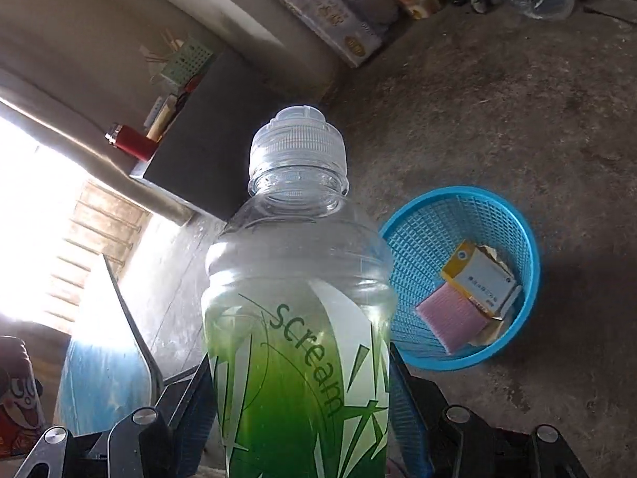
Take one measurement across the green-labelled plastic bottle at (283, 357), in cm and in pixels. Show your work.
Physical size ≈ 5.3 cm
Endpoints: (207, 357), (389, 357)
Size in pixels = 389 - 207 = 182 px
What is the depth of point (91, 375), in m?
0.410
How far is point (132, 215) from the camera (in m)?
2.171
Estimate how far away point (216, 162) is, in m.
1.094
